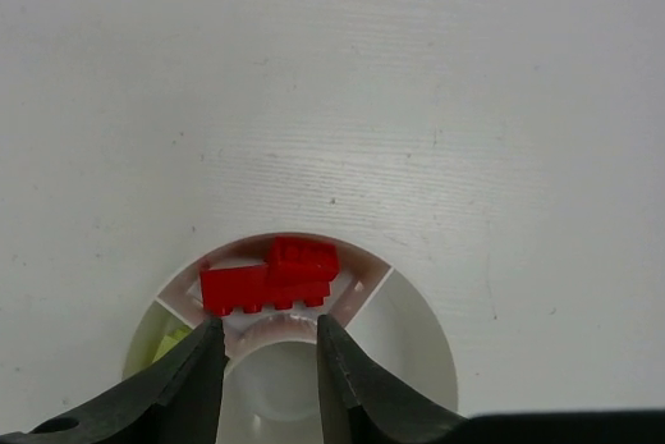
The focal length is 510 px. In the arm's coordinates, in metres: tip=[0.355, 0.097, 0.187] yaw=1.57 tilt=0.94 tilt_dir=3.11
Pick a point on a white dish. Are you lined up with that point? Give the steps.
White dish: pixel (420, 335)
Spot straight below the gripper: (271, 315)
Error right in the image: about 0.066 m
Error up in the image: about -0.010 m
Image right, in the arm's axes = (cos(yaw), sin(yaw)) = (cos(1.57), sin(1.57)) = (0.001, 1.000)
Image up, in the arm's axes = (-sin(yaw), cos(yaw)) = (-1.000, 0.001)
Move = error right * image right + error up * image up = 0.066 * (0.001, 1.000) + (-0.010) * (-1.000, 0.001) = (0.010, 0.066) m
Target = tip + move = (0.355, 0.097) + (0.010, 0.066) = (0.365, 0.163) m
Distance to move = sqrt(0.010^2 + 0.066^2) = 0.067 m
Lined up (within 0.02 m)? 0.067 >= 0.02, so no
